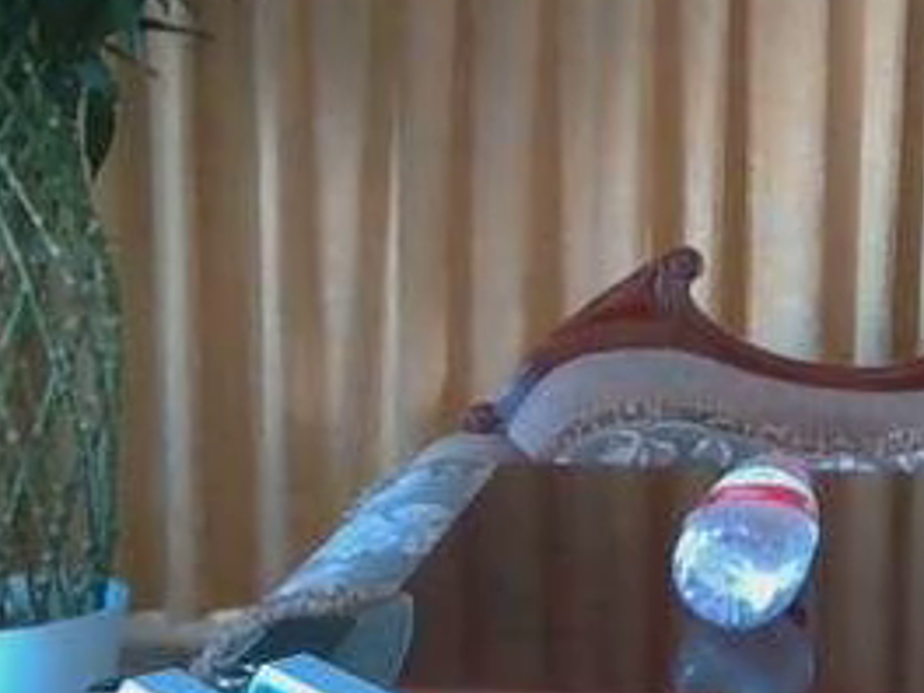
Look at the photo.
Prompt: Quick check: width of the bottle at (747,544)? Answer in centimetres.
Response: 7.3cm.

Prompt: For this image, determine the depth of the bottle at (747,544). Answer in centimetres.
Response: 69.8cm.

